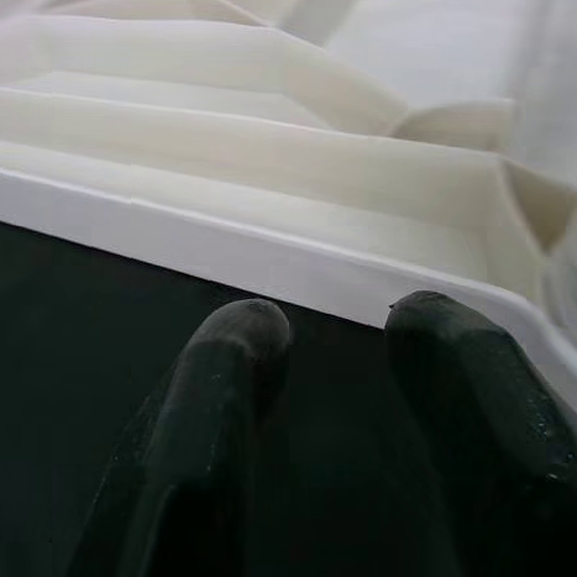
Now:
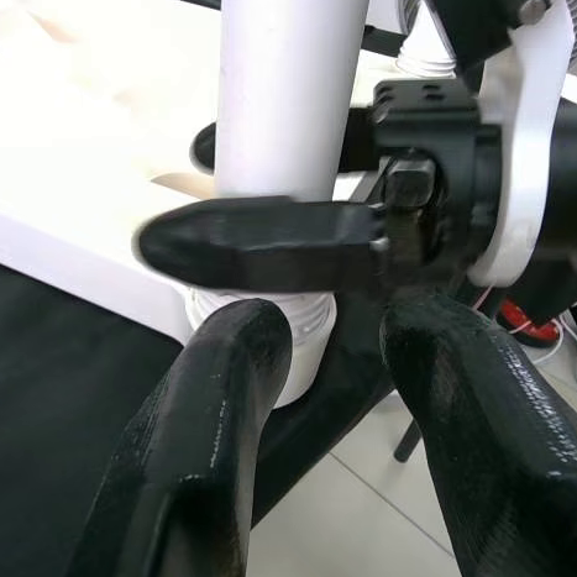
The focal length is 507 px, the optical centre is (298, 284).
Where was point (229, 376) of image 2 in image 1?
on the gripper
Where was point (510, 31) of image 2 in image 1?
out of view
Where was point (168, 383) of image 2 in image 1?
on the gripper
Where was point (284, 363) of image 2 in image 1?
on the gripper
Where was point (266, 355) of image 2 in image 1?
on the gripper
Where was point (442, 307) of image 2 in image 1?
on the gripper
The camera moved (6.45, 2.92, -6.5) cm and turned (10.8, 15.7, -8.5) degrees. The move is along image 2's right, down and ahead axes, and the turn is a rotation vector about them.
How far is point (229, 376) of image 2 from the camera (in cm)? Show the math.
In image 1: it moves with the camera, so can't triangulate
Estimated depth ~ 6.9 cm
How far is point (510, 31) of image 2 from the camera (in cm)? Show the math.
In image 1: out of view, so can't triangulate
Estimated depth ~ 11.4 cm
